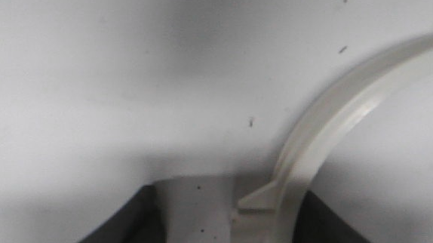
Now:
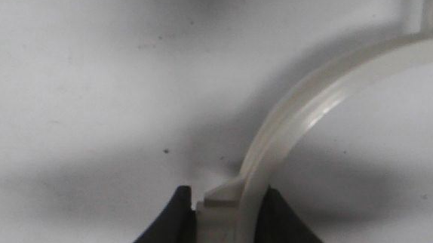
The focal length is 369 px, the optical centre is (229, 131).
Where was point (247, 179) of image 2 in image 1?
moved
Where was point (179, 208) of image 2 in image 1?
on the gripper
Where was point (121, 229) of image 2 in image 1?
out of view
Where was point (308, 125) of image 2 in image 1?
moved
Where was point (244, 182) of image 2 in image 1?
moved
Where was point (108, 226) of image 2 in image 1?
out of view
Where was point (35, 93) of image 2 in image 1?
out of view
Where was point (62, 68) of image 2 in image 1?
out of view
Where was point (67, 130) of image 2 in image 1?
out of view
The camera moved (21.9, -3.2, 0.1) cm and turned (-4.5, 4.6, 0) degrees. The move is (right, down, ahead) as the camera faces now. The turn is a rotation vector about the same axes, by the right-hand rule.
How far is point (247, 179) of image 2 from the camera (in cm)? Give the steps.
Match in image 1: it moved, so can't triangulate
Depth ≈ 12.1 cm
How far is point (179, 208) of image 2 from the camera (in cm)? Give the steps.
Match in image 1: it moves with the camera, so can't triangulate
Depth ≈ 10.6 cm
